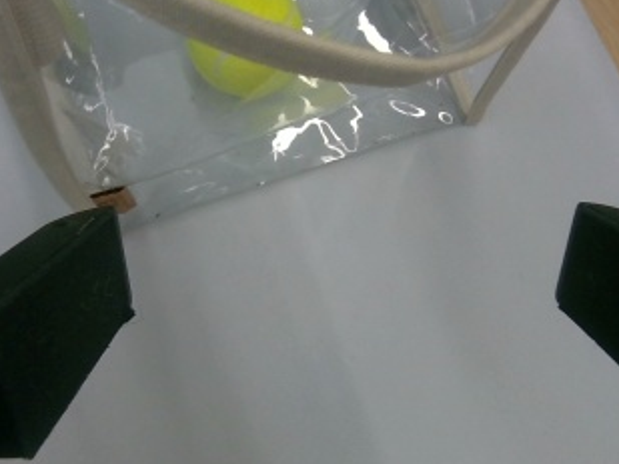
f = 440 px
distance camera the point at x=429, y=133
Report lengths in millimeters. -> Roughly 283 mm from the viewpoint.
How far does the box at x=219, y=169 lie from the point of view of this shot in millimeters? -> I'd say 272 mm.
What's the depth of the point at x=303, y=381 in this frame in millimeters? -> Approximately 258 mm.
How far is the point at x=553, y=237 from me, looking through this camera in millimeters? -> 277 mm.
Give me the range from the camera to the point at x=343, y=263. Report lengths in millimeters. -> Close to 269 mm.
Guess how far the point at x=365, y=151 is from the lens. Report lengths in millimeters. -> About 278 mm from the camera.
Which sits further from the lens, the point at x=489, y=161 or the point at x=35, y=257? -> That would be the point at x=489, y=161.
